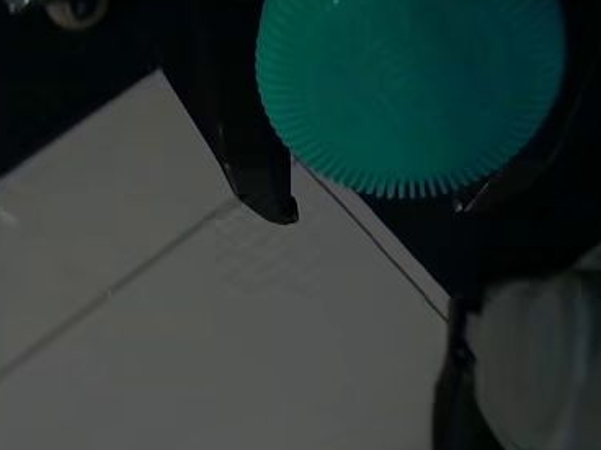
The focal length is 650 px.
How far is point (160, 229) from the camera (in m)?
0.70
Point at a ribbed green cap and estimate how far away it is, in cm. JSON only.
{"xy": [409, 38], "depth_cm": 6.3}
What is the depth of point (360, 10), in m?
0.06
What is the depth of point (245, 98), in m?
0.08
